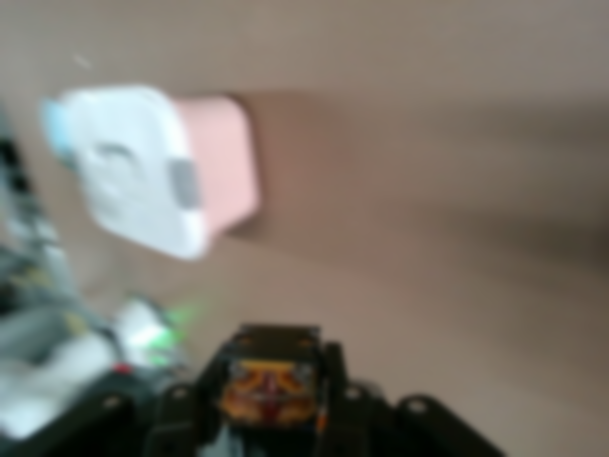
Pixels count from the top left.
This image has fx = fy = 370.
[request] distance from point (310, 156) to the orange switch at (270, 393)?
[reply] About 16.8 inches
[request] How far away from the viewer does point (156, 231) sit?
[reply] About 21.9 inches
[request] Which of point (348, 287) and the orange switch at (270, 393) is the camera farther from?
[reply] Point (348, 287)
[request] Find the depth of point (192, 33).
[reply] About 22.4 inches
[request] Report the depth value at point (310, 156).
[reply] About 20.3 inches
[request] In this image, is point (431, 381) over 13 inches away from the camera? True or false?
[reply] True
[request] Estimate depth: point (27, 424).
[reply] About 30.1 inches
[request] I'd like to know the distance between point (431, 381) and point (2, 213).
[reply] About 89.1 inches
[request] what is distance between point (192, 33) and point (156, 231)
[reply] About 12.3 inches
